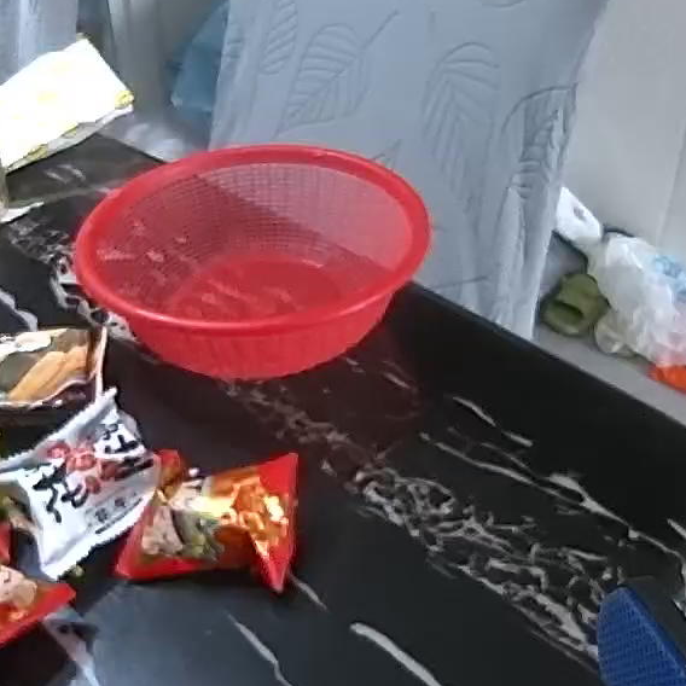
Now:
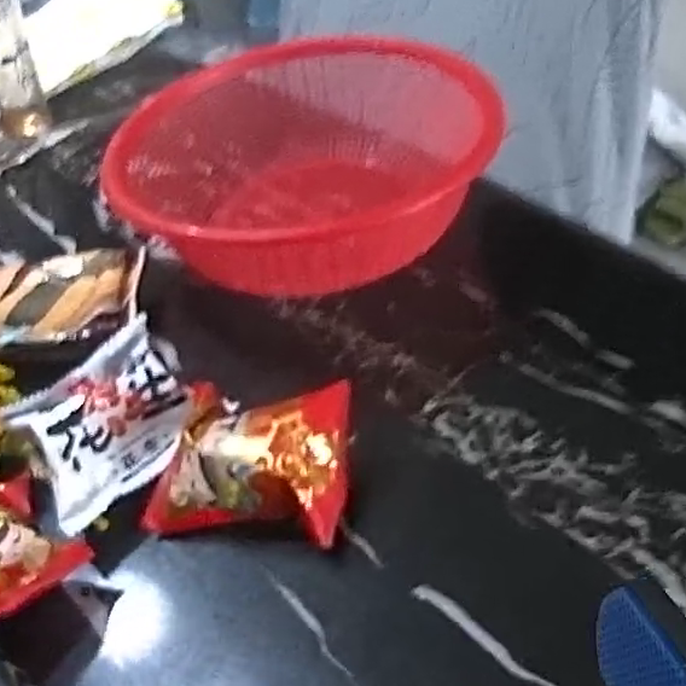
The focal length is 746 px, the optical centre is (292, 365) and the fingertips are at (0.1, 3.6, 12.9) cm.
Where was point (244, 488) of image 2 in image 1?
[210, 539]
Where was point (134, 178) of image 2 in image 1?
[100, 262]
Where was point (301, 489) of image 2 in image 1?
[259, 541]
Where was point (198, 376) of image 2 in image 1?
[163, 444]
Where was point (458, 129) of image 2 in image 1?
[391, 238]
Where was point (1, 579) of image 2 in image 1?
out of view
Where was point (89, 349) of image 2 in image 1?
[63, 416]
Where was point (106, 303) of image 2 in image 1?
[75, 376]
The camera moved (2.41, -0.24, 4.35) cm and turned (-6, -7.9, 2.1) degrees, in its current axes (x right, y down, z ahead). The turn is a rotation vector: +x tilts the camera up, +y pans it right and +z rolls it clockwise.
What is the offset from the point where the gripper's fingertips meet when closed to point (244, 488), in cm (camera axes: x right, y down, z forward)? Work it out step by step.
Same point in image 1: (210, 539)
Lens distortion: small
Corrected for the turn = (210, 539) rotated by (6, 7.9, -2.1) degrees = (319, 458)
Parallax in x = 319 − 244 = 75 px
Pixels from centre = 319 − 292 = 27 px
Depth = (focal length × move right − pixels from centre × move ahead) / parallax = (746 × 2.41 − 27 × 4.35) / 75 = (1797.86 − 117.45) / 75 = 1680.41 / 75 = 22.4 cm
Right of the camera = (x − centre x) × depth / focal length = (244 − 292) × 22.4 / 746 = -1.4 cm
Down from the camera = (y − centre y) × depth / focal length = (488 − 365) × 22.4 / 746 = 3.7 cm
Offset = (right, down, depth) − fingertips = (-1.4, 3.7, 22.4) − (0.1, 3.6, 12.9) = (-1.5, 0.1, 9.5) cm
Between the fingers? no
